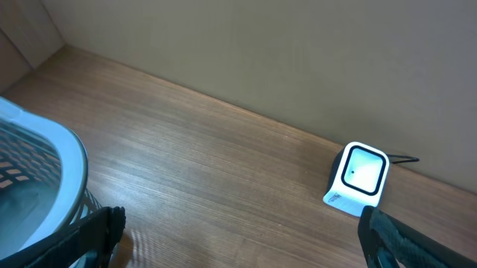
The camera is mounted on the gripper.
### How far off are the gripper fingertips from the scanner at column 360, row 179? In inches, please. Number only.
17.0

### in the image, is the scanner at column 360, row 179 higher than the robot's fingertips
yes

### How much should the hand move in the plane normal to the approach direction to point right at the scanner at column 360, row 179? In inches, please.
right by 9.1, down by 8.1

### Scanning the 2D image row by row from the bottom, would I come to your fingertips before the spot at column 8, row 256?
no

